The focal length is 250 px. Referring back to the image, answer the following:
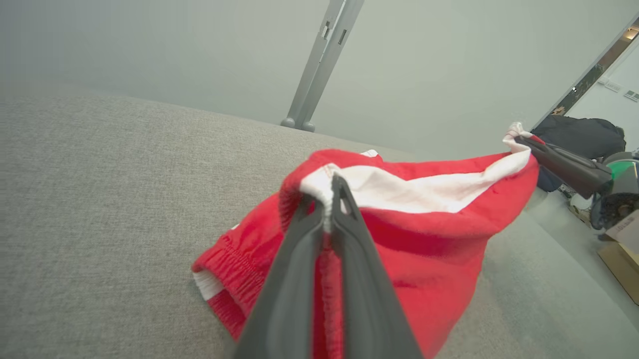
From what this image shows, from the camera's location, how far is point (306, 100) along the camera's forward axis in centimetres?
67.8

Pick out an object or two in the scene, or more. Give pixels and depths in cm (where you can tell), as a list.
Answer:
- plain pale wall (174,45): 49.5 cm
- cardboard box (621,255)
- slanting metal post (320,60): 61.7 cm

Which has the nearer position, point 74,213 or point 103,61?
point 74,213

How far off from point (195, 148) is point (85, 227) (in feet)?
0.383

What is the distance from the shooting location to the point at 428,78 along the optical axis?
0.748 metres

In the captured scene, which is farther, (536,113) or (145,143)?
(536,113)

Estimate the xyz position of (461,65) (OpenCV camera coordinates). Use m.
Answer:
(0.443, -0.331, 0.751)

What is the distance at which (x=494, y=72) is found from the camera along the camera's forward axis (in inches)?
31.81

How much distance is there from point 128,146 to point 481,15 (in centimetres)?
87.1

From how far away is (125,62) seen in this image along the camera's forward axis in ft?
1.592

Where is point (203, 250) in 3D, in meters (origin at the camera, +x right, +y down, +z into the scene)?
(-0.080, 0.055, 0.167)

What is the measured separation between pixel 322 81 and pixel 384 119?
26.5 cm

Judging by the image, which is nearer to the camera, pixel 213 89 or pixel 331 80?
pixel 213 89

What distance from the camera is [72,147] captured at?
7.33 inches

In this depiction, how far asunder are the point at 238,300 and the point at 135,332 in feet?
0.174

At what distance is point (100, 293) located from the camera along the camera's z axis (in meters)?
0.126

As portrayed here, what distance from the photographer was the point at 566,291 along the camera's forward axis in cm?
35.1

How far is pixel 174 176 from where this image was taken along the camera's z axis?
20.6 cm
